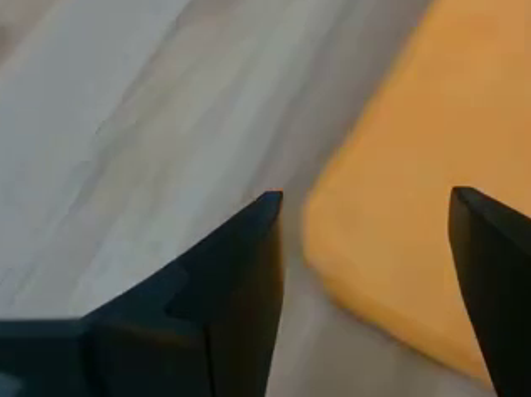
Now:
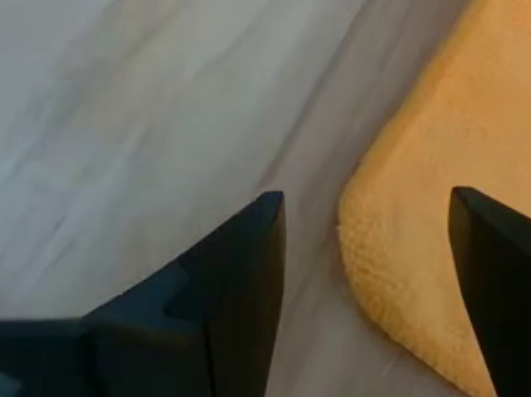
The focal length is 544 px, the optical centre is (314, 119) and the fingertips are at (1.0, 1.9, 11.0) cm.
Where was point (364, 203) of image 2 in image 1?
[324, 210]
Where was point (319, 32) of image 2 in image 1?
[281, 85]
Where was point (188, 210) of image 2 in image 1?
[186, 234]
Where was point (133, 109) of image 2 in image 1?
[143, 166]
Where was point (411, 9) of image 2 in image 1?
[356, 54]
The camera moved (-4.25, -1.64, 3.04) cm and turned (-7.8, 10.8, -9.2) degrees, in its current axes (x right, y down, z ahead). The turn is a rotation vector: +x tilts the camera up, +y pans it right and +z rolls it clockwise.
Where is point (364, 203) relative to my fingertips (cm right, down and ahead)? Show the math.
In image 1: (324, 210)
Lens distortion: small
With the camera's turn undone = (324, 210) rotated by (7.8, -10.8, 9.2) degrees = (213, 128)
Disparity in x = 213 - 364 = -151 px
Pixels from centre = 213 - 314 = -101 px
Depth = (focal length * move right - pixels from centre * move ahead) / disparity = (544 * (-4.25) - (-101) * 3.04) / (-151) = (-2312 - (-307.04)) / (-151) = -2004.96 / (-151) = 13.3 cm
Right of the camera = (x - centre x) * depth / focal length = (364 - 314) * 13.3 / 544 = 1.2 cm
Down from the camera = (y - centre y) * depth / focal length = (203 - 119) * 13.3 / 544 = 2.1 cm
From the fingertips = (right, down, depth) - fingertips = (1.2, 2.1, 13.3) - (1.0, 1.9, 11.0) = (0.2, 0.2, 2.3) cm
If I closed now, would that point be between the fingertips? no
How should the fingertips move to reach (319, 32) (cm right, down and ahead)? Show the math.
In image 1: (281, 85)
Lens distortion: small
With the camera's turn undone = (281, 85) rotated by (7.8, -10.8, 9.2) degrees = (187, -6)
Disparity in x = 187 - 319 = -132 px
Pixels from centre = 187 - 314 = -127 px
Depth = (focal length * move right - pixels from centre * move ahead) / disparity = (544 * (-4.25) - (-127) * 3.04) / (-132) = (-2312 - (-386.08)) / (-132) = -1925.92 / (-132) = 14.6 cm
Right of the camera = (x - centre x) * depth / focal length = (319 - 314) * 14.6 / 544 = 0.1 cm
Down from the camera = (y - centre y) * depth / focal length = (32 - 119) * 14.6 / 544 = -2.3 cm
From the fingertips = (right, down, depth) - fingertips = (0.1, -2.3, 14.6) - (1.0, 1.9, 11.0) = (-0.9, -4.2, 3.6) cm
If I closed now, would that point be between the fingertips? no
